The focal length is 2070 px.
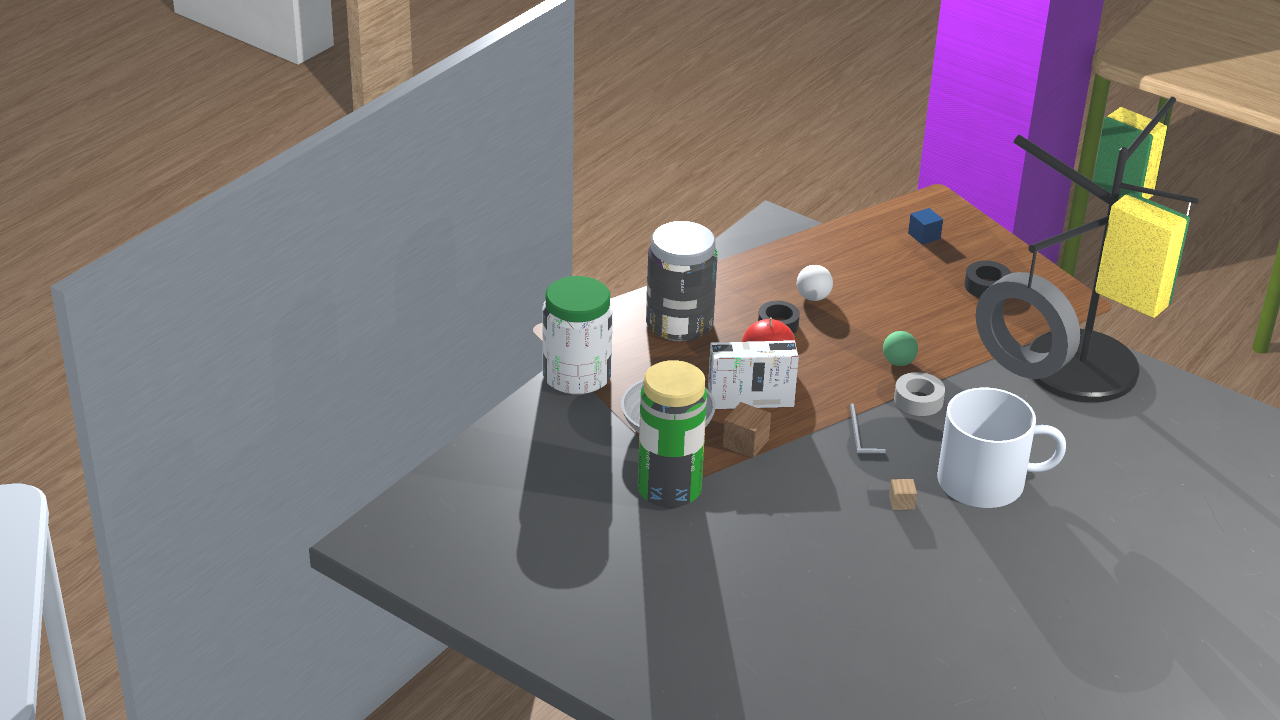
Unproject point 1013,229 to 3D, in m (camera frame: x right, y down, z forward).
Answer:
(0.658, -0.230, 3.644)

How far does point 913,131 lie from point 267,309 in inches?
85.38

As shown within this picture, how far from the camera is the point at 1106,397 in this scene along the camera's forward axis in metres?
2.31

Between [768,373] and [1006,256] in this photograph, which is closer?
[768,373]

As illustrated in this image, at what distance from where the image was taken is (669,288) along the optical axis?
2334 millimetres

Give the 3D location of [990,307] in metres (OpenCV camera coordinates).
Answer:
(0.372, -0.056, 2.194)

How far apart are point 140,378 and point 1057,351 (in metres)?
0.99

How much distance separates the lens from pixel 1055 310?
213.5 centimetres

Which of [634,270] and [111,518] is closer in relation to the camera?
[111,518]

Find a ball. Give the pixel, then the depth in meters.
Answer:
[900, 348], 2.329 meters

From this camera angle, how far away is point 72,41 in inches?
176.92

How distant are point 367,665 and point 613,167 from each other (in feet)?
5.01

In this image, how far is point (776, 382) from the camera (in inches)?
89.24

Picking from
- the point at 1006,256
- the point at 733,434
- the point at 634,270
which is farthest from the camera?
the point at 634,270

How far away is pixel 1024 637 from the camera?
2012mm

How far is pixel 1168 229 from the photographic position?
2148 mm

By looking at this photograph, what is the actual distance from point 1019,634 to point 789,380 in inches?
16.03

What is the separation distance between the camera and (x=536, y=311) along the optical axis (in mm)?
2898
